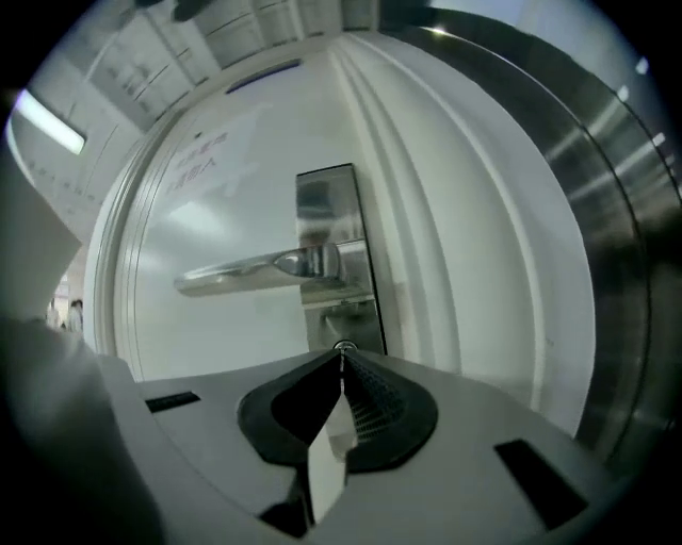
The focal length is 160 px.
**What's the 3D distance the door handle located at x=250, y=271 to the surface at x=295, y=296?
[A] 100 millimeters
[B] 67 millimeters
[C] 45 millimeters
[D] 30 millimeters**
B

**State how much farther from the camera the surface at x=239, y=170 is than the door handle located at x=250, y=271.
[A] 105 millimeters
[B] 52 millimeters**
A

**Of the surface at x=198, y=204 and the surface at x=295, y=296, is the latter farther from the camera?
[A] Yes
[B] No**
B

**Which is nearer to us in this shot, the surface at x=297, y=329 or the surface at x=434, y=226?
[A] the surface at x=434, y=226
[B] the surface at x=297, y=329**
A

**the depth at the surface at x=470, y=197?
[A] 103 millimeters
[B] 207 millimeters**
A

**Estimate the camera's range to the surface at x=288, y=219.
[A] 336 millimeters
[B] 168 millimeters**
B

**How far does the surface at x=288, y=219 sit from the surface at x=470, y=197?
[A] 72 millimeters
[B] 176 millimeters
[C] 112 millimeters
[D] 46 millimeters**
B

